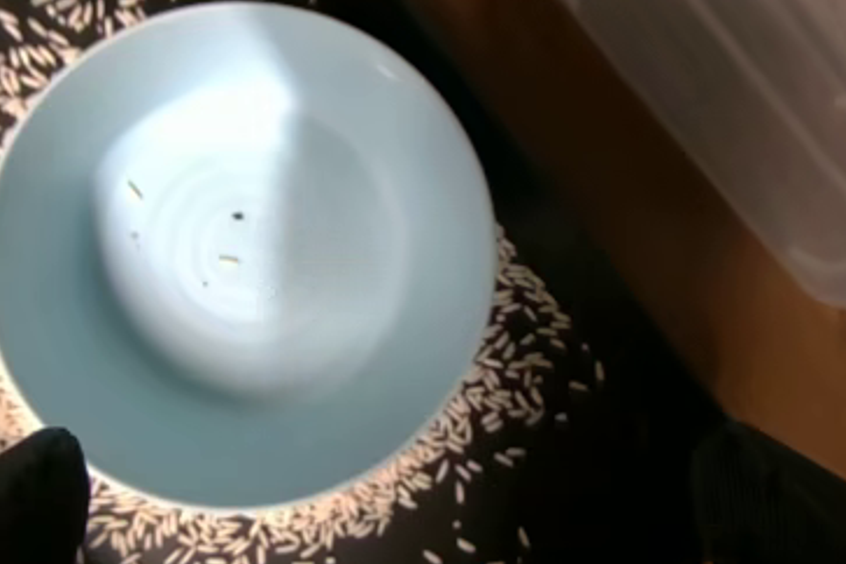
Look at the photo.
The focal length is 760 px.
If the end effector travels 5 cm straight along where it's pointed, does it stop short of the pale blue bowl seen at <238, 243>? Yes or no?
Yes
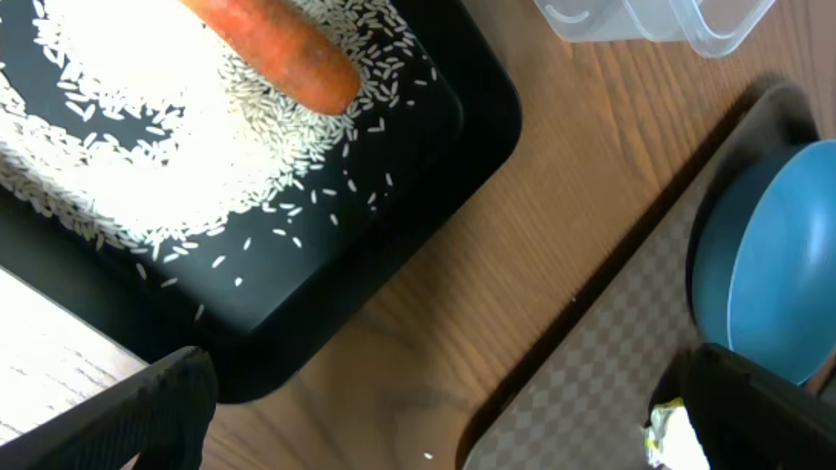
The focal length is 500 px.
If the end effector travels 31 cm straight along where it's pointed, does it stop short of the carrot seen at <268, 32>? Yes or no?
No
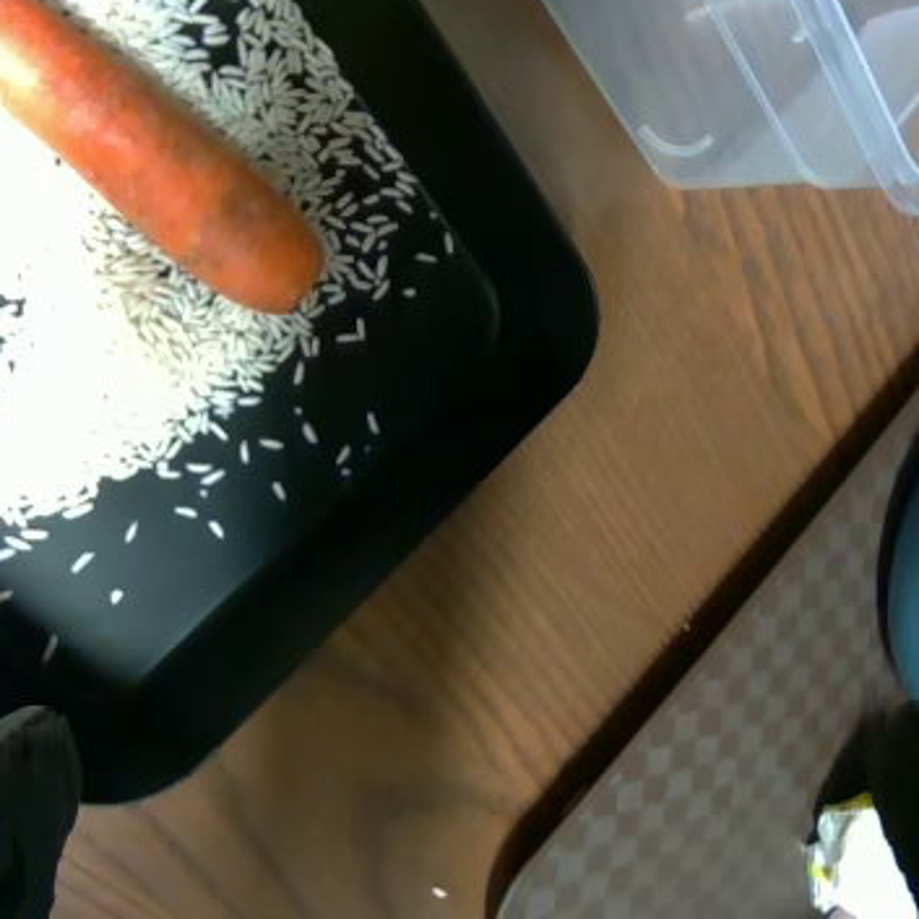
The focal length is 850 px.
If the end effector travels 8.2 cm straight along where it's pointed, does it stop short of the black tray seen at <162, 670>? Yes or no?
Yes
